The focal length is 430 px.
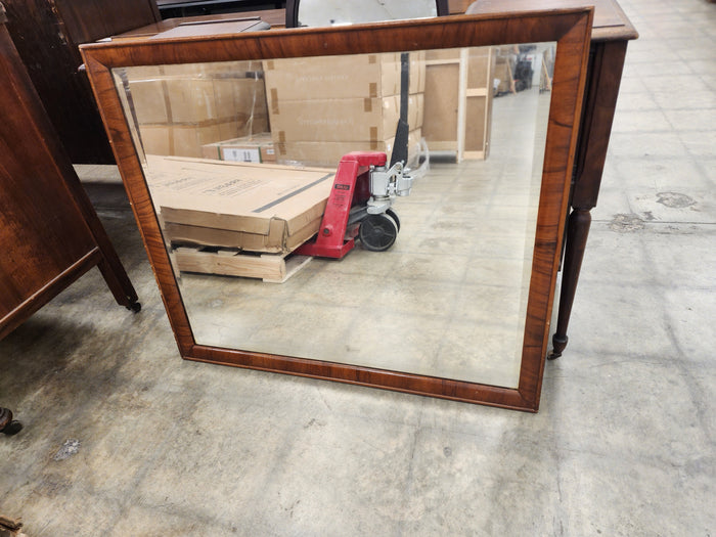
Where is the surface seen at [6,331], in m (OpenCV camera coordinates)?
(-0.93, 0.17, 1.15)

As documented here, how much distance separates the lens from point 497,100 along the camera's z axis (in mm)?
898

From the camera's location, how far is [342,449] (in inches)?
40.1

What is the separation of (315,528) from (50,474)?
2.13 feet

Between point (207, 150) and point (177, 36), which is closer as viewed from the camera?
point (177, 36)

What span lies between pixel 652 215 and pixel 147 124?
7.37 feet

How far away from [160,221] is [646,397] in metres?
1.32

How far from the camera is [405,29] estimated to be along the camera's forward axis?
2.50ft

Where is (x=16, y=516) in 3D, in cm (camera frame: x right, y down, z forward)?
(-72, 52, 92)

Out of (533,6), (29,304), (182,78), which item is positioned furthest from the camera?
(29,304)

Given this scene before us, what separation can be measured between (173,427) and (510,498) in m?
0.82

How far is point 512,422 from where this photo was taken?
1054 mm

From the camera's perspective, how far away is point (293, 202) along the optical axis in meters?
1.22

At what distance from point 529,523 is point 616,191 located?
86.4 inches

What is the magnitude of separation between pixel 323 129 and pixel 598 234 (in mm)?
1507

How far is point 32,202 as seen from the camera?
1.22 m

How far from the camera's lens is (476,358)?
1.17m

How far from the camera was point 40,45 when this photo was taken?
1.93 meters

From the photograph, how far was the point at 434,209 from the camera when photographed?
1.17m

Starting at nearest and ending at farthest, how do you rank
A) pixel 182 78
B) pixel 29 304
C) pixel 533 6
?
1. pixel 533 6
2. pixel 182 78
3. pixel 29 304

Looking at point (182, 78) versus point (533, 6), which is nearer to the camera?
point (533, 6)

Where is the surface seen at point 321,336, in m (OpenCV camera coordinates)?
(-0.11, 0.21, 1.32)

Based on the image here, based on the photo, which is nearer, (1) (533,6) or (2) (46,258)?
(1) (533,6)
